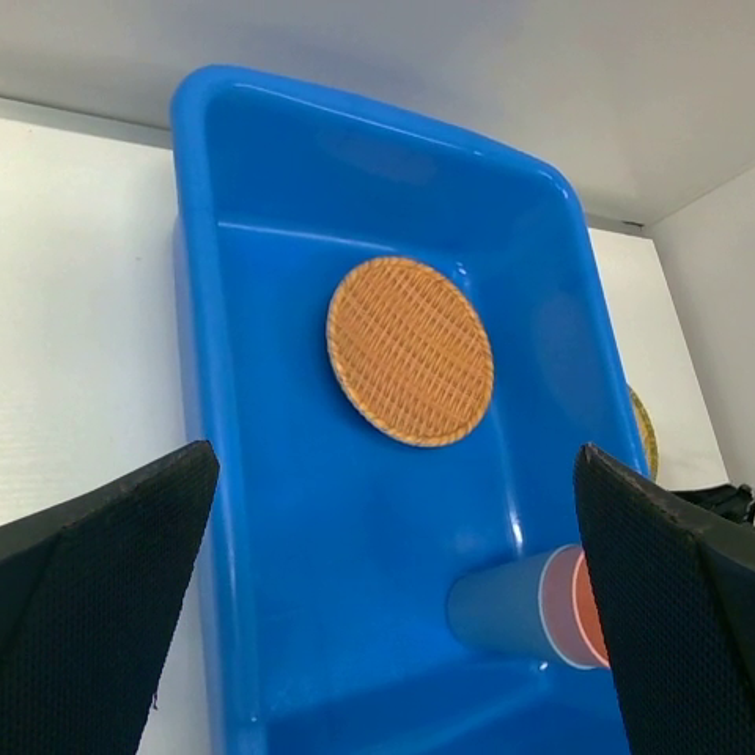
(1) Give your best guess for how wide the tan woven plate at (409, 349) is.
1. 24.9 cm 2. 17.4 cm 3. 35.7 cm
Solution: 2
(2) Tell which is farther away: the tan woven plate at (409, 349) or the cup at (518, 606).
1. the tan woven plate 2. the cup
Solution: 1
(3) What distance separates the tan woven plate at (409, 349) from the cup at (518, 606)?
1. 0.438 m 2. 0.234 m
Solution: 2
